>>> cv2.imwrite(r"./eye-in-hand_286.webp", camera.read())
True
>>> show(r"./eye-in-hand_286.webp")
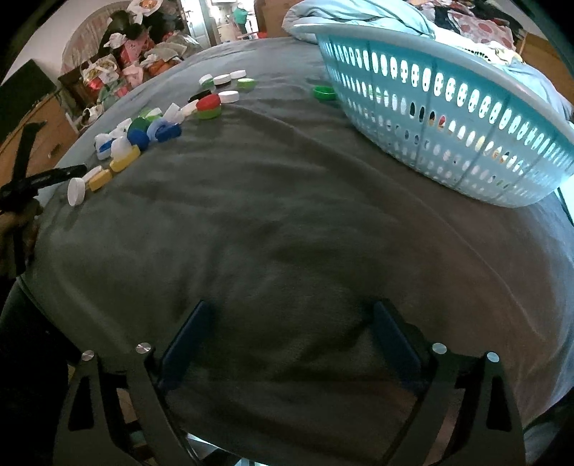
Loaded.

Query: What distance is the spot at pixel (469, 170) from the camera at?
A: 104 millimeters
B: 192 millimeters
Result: A
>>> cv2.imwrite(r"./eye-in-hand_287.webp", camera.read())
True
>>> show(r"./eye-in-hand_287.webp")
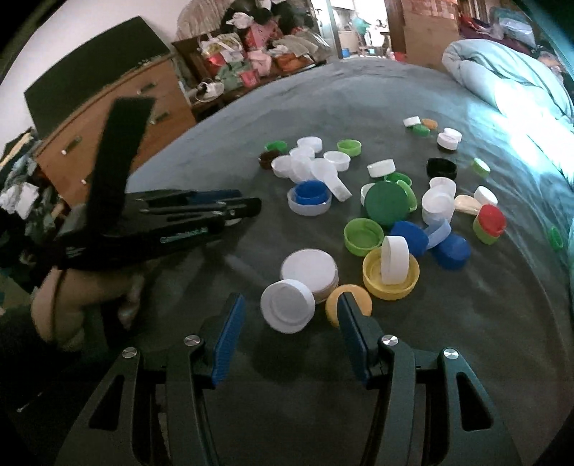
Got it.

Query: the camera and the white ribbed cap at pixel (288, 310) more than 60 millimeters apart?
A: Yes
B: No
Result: A
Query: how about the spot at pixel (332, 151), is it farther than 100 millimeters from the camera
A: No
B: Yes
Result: B
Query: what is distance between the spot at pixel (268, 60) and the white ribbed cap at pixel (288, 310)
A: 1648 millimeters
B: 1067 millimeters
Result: A
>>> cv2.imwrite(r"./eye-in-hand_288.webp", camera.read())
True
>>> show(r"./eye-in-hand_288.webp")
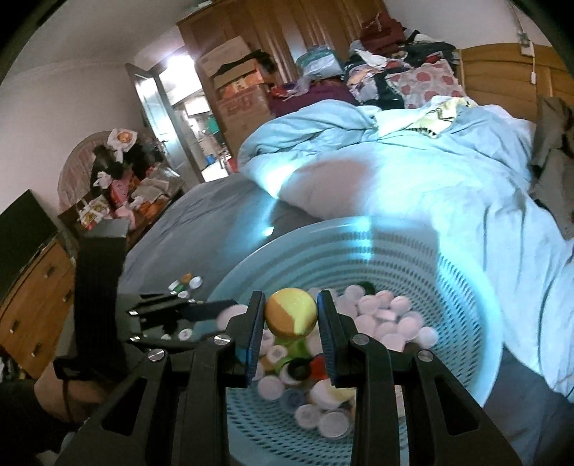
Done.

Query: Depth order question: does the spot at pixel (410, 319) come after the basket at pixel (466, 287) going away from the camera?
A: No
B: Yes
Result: B
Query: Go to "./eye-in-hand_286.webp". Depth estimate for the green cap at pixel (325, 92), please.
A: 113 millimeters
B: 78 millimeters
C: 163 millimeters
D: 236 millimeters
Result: D
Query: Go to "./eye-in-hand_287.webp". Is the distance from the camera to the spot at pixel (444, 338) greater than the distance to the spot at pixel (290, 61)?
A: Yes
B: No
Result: B
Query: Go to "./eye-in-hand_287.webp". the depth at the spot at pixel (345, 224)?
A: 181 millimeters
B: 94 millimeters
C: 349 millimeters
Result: A
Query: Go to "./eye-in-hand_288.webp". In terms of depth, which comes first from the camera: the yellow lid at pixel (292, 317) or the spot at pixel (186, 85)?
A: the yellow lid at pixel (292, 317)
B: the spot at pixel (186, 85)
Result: A
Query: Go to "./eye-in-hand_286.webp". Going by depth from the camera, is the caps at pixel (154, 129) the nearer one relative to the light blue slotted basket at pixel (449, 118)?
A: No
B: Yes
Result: A
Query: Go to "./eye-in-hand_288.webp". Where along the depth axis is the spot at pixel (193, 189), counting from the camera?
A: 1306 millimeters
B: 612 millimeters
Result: A
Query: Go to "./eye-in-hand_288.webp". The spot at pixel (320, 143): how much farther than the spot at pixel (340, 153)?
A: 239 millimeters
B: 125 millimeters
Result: B
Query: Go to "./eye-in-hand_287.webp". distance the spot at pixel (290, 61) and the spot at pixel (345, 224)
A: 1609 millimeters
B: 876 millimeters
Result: A
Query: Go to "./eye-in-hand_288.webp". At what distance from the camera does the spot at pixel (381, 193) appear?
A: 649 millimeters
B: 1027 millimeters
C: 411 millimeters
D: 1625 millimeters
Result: C
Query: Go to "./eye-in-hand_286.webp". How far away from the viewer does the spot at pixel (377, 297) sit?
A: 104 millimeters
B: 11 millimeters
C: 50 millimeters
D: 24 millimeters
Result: A
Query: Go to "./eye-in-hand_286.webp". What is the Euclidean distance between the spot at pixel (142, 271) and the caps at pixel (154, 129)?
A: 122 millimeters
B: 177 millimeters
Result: B
